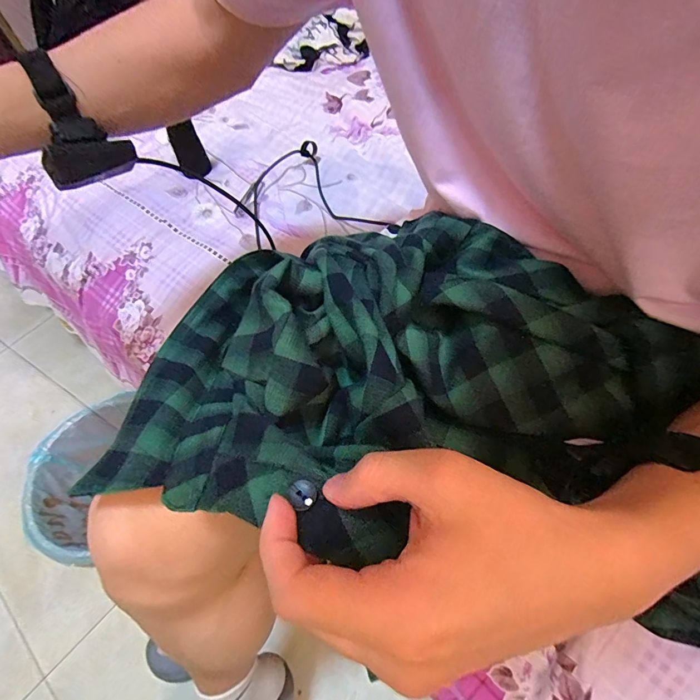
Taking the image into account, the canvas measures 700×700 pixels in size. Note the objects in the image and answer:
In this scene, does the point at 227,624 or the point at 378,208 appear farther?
the point at 378,208

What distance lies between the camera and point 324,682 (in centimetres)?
70.7

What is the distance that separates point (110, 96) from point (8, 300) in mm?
1164

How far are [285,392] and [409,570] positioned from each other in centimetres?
13.3

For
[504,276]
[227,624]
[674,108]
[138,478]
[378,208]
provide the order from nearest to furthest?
1. [674,108]
2. [138,478]
3. [504,276]
4. [227,624]
5. [378,208]

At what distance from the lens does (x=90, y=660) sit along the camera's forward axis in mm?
719

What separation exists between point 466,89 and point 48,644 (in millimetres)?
1100

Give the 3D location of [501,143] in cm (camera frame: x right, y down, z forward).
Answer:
(10.4, -14.2, 27.4)

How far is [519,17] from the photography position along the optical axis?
0.694ft

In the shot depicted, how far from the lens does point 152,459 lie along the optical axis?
0.24 metres

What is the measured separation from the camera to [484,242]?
0.32m

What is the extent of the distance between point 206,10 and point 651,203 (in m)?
0.36

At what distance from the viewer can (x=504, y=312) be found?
0.28m

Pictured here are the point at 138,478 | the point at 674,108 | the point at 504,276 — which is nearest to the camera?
the point at 674,108

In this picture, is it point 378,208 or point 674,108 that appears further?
point 378,208

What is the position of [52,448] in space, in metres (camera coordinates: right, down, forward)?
(-0.507, 0.168, 0.679)

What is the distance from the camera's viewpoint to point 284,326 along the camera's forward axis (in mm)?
245

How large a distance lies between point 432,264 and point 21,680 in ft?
3.40

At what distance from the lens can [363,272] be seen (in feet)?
0.93

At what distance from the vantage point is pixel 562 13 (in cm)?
19.2

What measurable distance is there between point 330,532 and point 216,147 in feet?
2.58

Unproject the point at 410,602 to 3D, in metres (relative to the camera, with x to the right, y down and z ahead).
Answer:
(0.020, 0.082, 0.129)
